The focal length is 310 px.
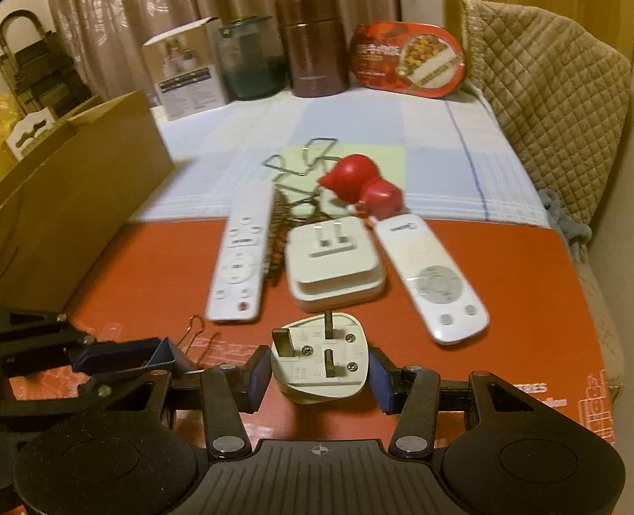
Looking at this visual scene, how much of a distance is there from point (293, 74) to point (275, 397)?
20.07 inches

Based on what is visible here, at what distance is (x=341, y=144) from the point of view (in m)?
0.364

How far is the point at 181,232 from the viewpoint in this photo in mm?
298

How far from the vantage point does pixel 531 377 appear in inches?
6.03

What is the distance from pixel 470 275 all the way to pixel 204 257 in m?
0.223

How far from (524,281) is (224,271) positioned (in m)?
0.234

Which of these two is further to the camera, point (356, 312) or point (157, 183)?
point (157, 183)

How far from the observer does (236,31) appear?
43.4 cm

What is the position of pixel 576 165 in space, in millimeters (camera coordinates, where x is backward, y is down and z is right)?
(-497, -220, 579)

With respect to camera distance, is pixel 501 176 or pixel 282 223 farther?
pixel 501 176

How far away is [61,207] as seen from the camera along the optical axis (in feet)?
0.774

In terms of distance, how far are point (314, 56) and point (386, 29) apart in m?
0.133

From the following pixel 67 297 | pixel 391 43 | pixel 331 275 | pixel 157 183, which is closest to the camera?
pixel 331 275

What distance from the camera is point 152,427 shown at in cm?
5.5

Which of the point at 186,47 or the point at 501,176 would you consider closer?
the point at 501,176

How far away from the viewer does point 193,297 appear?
0.784 ft

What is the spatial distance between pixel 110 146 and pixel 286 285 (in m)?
0.266

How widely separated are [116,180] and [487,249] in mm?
391

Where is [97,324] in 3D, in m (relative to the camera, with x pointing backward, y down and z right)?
(-0.234, 0.058, -0.205)

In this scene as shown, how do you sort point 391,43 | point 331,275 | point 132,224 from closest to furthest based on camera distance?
point 331,275 → point 132,224 → point 391,43

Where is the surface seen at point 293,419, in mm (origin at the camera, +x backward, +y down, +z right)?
(-165, 94, -14)

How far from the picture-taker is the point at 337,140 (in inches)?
14.72

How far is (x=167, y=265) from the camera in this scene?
0.269 metres
